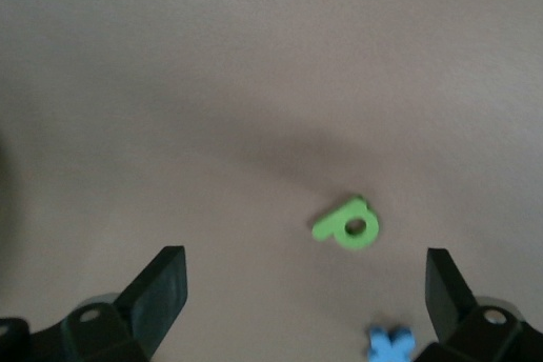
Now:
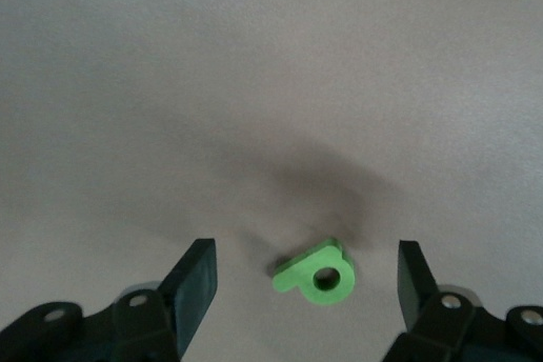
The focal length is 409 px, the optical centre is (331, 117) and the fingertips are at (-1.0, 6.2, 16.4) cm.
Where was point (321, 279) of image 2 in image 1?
[351, 228]
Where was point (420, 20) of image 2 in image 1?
[419, 13]
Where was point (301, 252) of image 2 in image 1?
[332, 206]
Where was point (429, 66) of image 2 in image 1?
[429, 51]
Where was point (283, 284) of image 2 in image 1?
[320, 233]
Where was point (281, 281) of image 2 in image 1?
[318, 230]
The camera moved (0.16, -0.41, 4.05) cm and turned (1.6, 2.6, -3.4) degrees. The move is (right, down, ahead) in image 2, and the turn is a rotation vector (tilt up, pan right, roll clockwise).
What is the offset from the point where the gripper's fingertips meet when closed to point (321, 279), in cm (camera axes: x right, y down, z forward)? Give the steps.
In image 1: (351, 228)
Lens distortion: small
With the camera's turn undone = (351, 228) rotated by (-1.6, -2.6, 3.4) degrees = (326, 241)
Shift in y = 241 - 279 = -38 px
Pixels from centre = 241 - 117 = 124 px
Depth = (focal length * move down - pixels from centre * move ahead) / shift = (409 * (-0.41) - 124 * 4.05) / (-38) = (-167.69 - 502.2) / (-38) = -669.89 / (-38) = 17.6 cm
Right of the camera = (x - centre x) * depth / focal length = (321 - 331) * 17.6 / 409 = -0.4 cm
Down from the camera = (y - centre y) * depth / focal length = (279 - 117) * 17.6 / 409 = 7.0 cm
From the fingertips = (right, down, depth) - fingertips = (-0.4, 7.0, 17.6) - (-1.0, 6.2, 16.4) = (0.6, 0.8, 1.2) cm
Is that point where the fingertips would close? maybe
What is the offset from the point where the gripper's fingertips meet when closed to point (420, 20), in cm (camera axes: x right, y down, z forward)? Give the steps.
In image 1: (419, 13)
Lens distortion: small
With the camera's turn undone = (419, 13) rotated by (-1.6, -2.6, 3.4) degrees = (405, 31)
Shift in x = 405 - 420 = -15 px
Pixels from centre = 405 - 331 = 74 px
Depth = (focal length * move right - pixels from centre * move ahead) / shift = (409 * 0.16 - 74 * 4.05) / (-15) = (65.44 - 299.7) / (-15) = -234.26 / (-15) = 15.6 cm
Right of the camera = (x - centre x) * depth / focal length = (420 - 331) * 15.6 / 409 = 3.4 cm
Down from the camera = (y - centre y) * depth / focal length = (20 - 117) * 15.6 / 409 = -3.7 cm
From the fingertips = (right, down, depth) - fingertips = (3.4, -3.7, 15.6) - (-1.0, 6.2, 16.4) = (4.4, -9.9, -0.8) cm
Is that point where the fingertips would close? no
